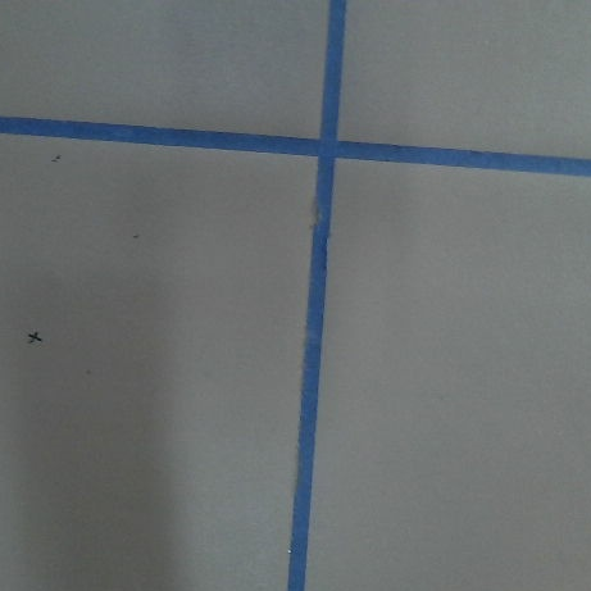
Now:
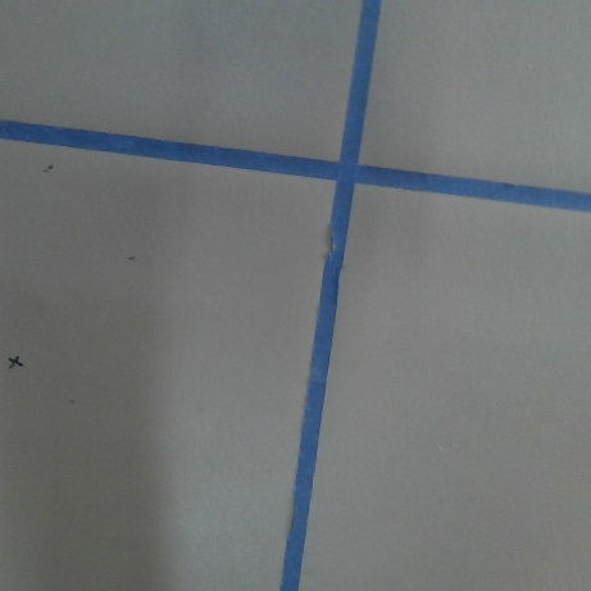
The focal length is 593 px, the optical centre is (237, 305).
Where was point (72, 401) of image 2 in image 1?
[86, 372]
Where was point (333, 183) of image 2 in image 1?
[315, 159]
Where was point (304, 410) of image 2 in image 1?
[302, 370]
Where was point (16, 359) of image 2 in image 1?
[35, 335]
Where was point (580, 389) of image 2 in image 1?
[558, 337]
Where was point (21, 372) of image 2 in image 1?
[39, 347]
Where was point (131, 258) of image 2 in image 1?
[134, 236]
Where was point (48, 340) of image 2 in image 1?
[61, 316]
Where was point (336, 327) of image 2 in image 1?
[327, 291]
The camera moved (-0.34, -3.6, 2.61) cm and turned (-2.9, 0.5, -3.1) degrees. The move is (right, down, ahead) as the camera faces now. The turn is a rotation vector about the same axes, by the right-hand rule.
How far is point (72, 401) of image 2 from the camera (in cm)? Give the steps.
Match in image 1: (86, 372)
Lens distortion: small
Corrected for the turn = (86, 372) rotated by (2.9, -0.5, 3.1) degrees = (79, 334)
Disparity in y = 334 − 401 = -67 px
Pixels from centre = 334 − 305 = 29 px
Depth = (focal length × move down − pixels from centre × move ahead) / disparity = (593 × (-3.6) − 29 × 2.61) / (-67) = (-2134.8 − 75.69) / (-67) = -2210.49 / (-67) = 33.0 cm
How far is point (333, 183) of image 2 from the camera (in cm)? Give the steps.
Match in image 1: (315, 159)
Lens distortion: small
Corrected for the turn = (315, 159) rotated by (2.9, -0.5, 3.1) degrees = (319, 131)
Disparity in y = 131 − 183 = -52 px
Pixels from centre = 131 − 305 = -174 px
Depth = (focal length × move down − pixels from centre × move ahead) / disparity = (593 × (-3.6) − (-174) × 2.61) / (-52) = (-2134.8 − (-454.14)) / (-52) = -1680.66 / (-52) = 32.3 cm
